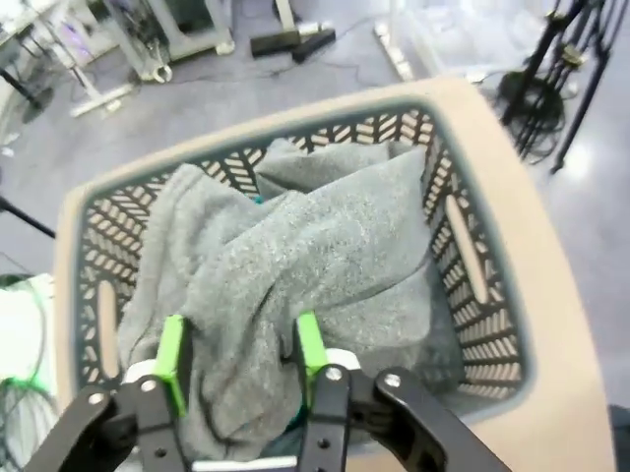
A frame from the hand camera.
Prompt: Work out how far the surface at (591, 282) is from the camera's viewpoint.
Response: about 99.7 centimeters

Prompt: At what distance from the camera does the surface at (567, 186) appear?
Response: about 112.7 centimeters

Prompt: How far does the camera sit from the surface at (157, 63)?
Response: about 161.2 centimeters

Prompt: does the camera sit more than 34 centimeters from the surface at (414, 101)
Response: no

